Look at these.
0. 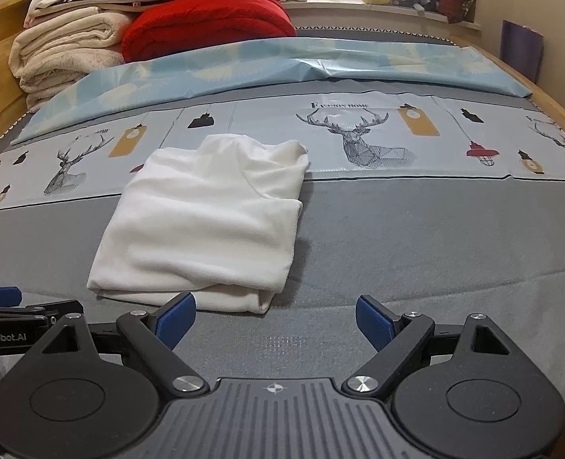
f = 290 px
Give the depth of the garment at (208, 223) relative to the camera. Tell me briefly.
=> Looks like 12.3 inches.
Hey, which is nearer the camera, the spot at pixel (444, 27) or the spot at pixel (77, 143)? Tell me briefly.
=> the spot at pixel (77, 143)
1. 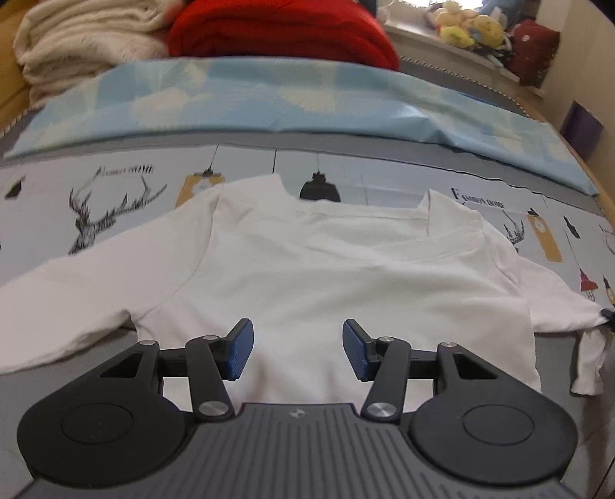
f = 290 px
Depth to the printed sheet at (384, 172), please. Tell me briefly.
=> Roughly 17.4 inches.
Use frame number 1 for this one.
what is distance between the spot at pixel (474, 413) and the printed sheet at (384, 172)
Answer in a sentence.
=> The distance is about 17.3 inches.
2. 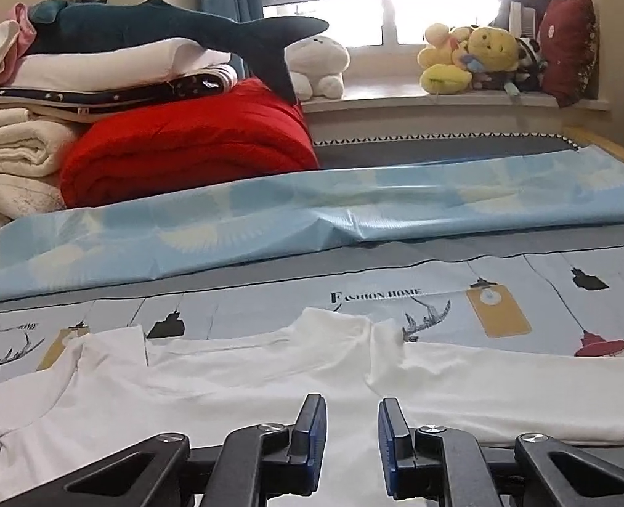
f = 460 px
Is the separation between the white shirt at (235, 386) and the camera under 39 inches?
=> yep
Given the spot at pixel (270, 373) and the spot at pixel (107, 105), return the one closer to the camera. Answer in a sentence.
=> It looks like the spot at pixel (270, 373) is nearer.
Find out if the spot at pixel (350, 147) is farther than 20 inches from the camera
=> yep
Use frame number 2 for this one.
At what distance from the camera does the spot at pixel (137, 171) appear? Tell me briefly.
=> Roughly 36.5 inches from the viewpoint.
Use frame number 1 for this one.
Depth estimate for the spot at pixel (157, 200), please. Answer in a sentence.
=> Its depth is about 14.2 inches.
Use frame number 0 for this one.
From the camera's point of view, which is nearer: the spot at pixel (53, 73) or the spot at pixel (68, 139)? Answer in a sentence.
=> The spot at pixel (68, 139) is closer to the camera.
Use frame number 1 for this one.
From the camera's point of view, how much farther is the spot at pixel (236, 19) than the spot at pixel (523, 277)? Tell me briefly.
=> 4.5 inches, approximately.
